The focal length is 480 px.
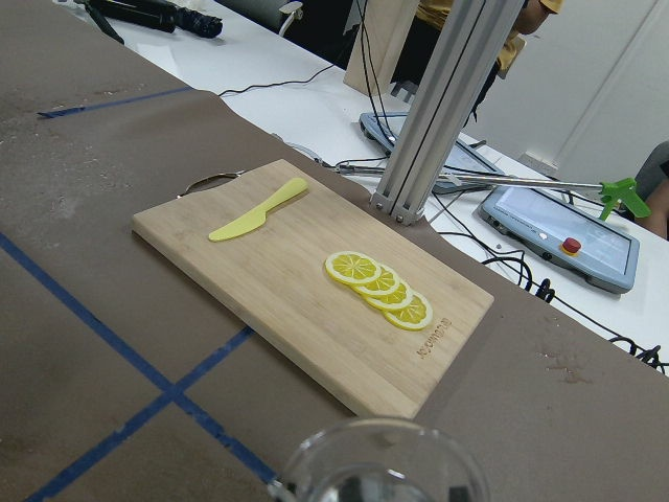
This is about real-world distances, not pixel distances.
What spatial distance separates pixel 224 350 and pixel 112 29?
3.122 feet

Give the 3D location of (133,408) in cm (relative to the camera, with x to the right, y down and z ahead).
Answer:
(-14.7, 11.6, 35.2)

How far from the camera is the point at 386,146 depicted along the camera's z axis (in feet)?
3.316

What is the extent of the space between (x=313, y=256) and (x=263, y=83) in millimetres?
769

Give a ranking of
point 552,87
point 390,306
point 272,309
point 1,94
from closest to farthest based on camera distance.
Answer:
point 272,309, point 390,306, point 1,94, point 552,87

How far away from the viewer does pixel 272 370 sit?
411 mm

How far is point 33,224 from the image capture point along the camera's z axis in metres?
0.460

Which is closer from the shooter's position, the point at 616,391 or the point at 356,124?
the point at 616,391

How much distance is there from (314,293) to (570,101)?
2165 millimetres

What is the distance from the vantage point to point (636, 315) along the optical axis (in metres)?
0.834

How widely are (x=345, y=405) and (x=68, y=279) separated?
26.4 cm

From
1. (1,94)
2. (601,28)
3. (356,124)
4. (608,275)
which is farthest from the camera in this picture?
(601,28)

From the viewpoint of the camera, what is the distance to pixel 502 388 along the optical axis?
18.62 inches

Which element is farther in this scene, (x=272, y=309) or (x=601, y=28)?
(x=601, y=28)

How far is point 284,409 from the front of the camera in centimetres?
38.7

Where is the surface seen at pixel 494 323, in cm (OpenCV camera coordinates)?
(18.0, 8.4, 54.5)

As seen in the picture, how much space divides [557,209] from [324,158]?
1.630 ft

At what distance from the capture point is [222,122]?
0.722m

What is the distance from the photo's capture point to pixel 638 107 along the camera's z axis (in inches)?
81.76

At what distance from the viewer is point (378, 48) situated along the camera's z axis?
122.4 centimetres

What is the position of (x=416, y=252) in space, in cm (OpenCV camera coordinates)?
(9.6, 0.4, 57.6)

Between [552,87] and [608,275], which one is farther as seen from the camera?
[552,87]

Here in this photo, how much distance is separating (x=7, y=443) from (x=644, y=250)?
115.3 cm
